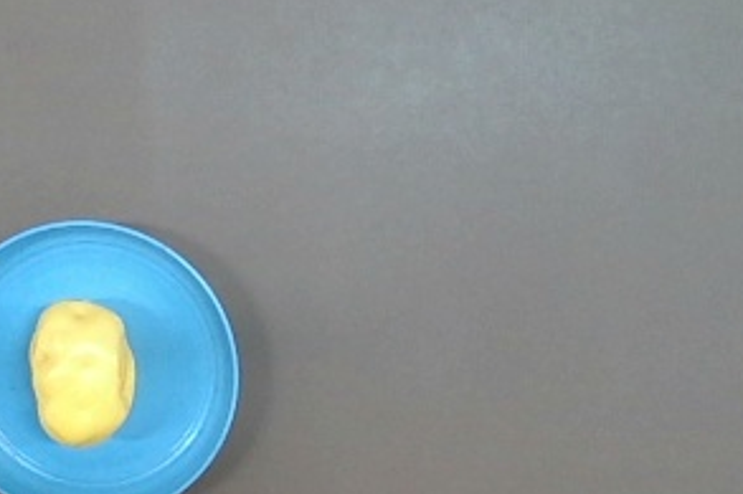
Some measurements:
In terms of actual size, which is smaller: the light-blue plate at (115, 267) or the yellow potato?
The yellow potato

With the wrist camera held in place, toward which side should the yellow potato be moved to centre it horizontally in the image?
Right

If the light-blue plate at (115, 267) were slid to the yellow potato, which way would it move in the image, down or up?
Down

Should the light-blue plate at (115, 267) go left or right if it is to be horizontally centred in this photo?
Right

